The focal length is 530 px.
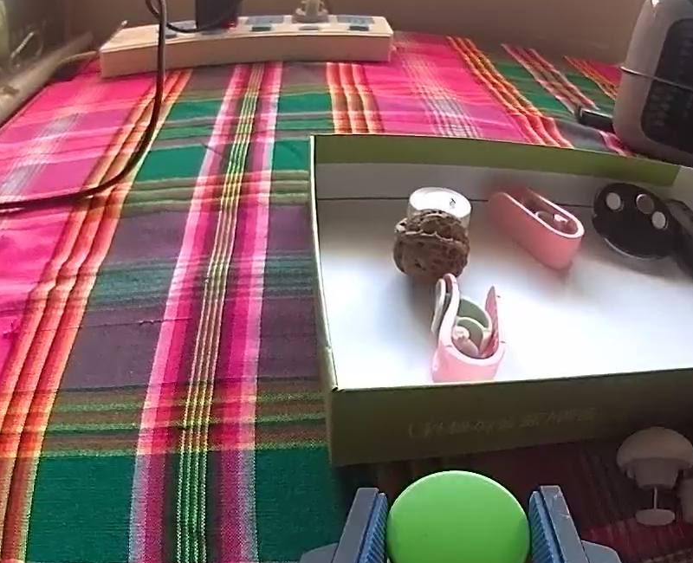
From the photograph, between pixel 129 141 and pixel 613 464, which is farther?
pixel 129 141

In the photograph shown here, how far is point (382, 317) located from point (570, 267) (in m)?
0.095

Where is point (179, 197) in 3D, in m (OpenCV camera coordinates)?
(-0.085, -0.044, 0.259)

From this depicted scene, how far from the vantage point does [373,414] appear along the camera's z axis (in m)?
0.132

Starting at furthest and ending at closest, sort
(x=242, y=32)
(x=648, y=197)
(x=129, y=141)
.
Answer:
(x=242, y=32)
(x=129, y=141)
(x=648, y=197)

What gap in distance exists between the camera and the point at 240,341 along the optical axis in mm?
189

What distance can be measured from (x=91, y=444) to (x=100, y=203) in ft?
0.467

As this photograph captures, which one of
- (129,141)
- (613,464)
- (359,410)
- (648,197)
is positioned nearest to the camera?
(359,410)

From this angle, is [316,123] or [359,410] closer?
[359,410]

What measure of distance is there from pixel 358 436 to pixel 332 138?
0.144 meters

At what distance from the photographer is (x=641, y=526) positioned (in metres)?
0.135

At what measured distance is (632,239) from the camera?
23.3cm

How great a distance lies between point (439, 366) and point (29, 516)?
0.141m

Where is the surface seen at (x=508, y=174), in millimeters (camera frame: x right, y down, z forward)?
(78, -55, 253)

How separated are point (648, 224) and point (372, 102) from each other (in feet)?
0.656

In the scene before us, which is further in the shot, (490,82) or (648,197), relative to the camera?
(490,82)

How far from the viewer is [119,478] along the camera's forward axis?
146 millimetres

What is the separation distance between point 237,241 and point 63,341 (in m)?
0.087

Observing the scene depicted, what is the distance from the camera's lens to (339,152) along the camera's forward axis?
241 millimetres

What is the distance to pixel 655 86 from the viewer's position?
303 millimetres

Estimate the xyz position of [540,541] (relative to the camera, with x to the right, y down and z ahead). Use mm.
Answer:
(36, 49, 87)

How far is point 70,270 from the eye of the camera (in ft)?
0.710

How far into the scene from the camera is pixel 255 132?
31.4 cm
